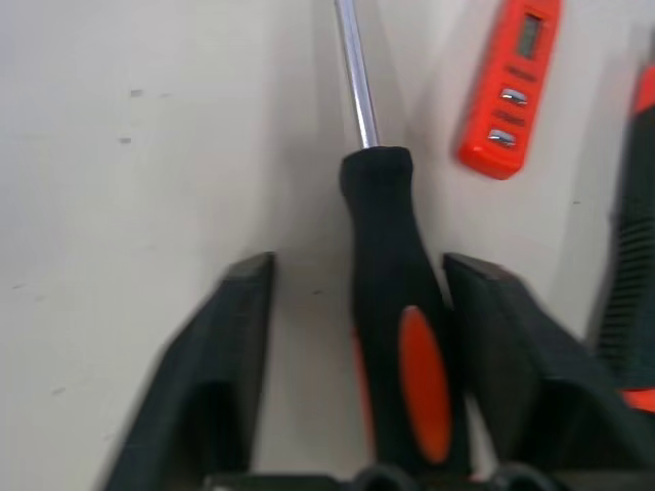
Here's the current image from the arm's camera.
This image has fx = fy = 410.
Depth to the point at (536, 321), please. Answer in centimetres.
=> It's roughly 6.9 cm from the lens.
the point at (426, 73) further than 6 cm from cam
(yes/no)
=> yes
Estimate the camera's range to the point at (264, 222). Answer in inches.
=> Depth: 4.1 in.
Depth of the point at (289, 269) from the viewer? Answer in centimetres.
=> 10.2 cm from the camera.
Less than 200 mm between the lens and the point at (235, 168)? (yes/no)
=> yes
